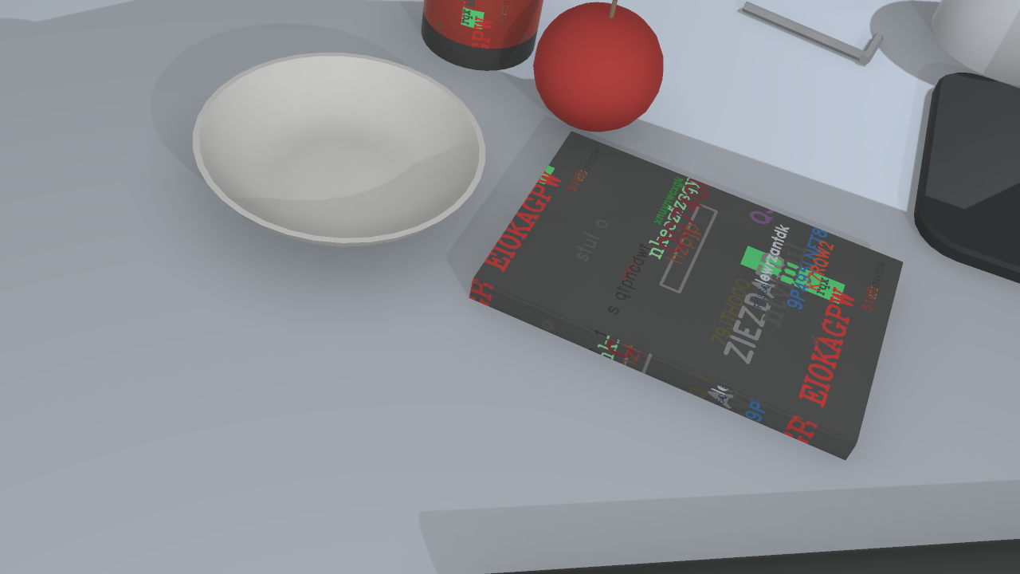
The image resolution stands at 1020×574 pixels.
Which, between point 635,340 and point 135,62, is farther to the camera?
point 135,62

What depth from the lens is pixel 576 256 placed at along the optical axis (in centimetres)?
50.4

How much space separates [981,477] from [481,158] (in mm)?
265

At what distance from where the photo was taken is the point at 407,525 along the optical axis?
1.350 feet

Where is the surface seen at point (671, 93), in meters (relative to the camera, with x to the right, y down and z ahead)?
(0.092, -0.111, 0.622)

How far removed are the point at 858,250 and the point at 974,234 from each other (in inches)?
2.89

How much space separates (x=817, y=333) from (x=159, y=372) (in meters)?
0.287

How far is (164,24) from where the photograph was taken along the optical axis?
59.6 centimetres

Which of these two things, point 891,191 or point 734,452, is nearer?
point 734,452

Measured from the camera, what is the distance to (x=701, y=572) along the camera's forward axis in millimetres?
388

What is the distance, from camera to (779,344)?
0.485 meters

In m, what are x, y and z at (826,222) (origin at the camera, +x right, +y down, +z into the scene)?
(0.165, -0.034, 0.566)

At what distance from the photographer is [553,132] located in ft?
1.911

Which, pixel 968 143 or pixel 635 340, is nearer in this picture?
pixel 635 340

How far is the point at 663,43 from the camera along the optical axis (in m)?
0.655

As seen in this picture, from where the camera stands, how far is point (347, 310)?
0.478 m

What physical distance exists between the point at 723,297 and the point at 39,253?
0.305 metres
